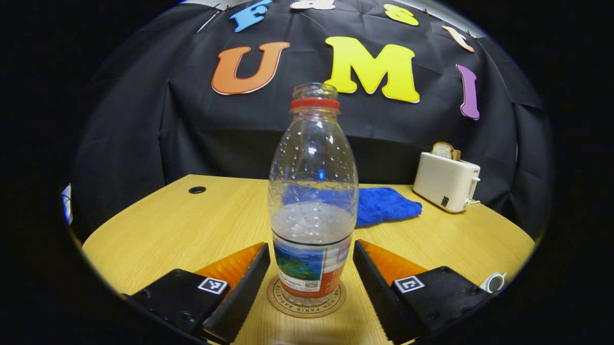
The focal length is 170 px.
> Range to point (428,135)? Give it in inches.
17.6
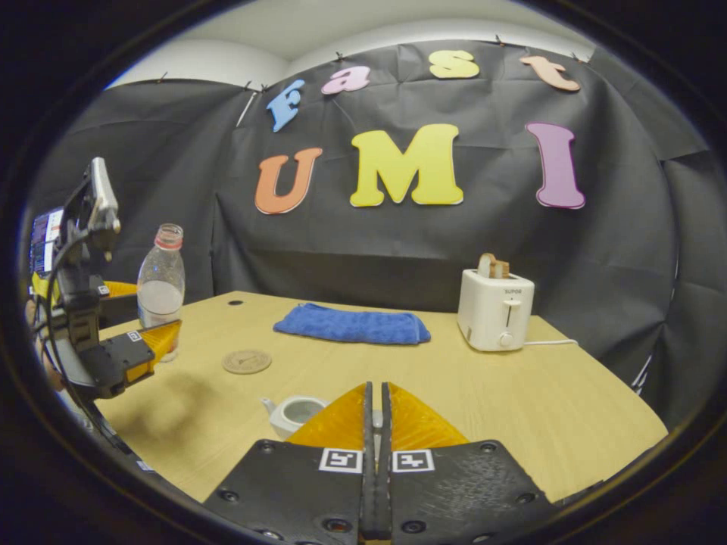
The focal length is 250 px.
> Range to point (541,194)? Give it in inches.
20.7
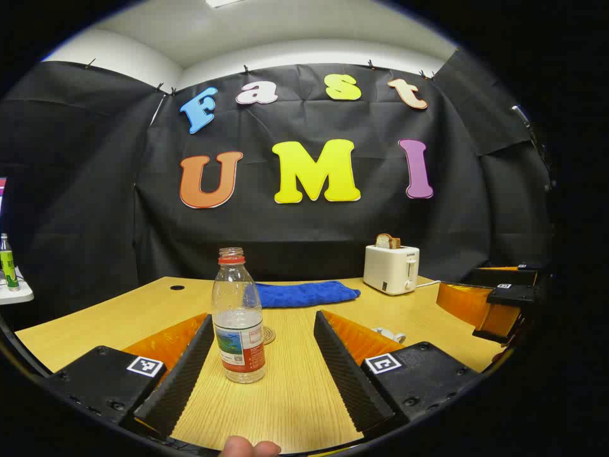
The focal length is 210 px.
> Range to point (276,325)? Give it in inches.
14.3
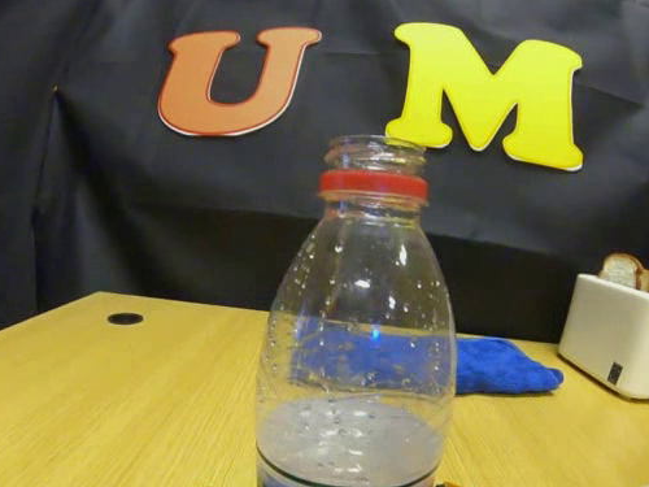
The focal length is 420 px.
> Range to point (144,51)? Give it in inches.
26.8
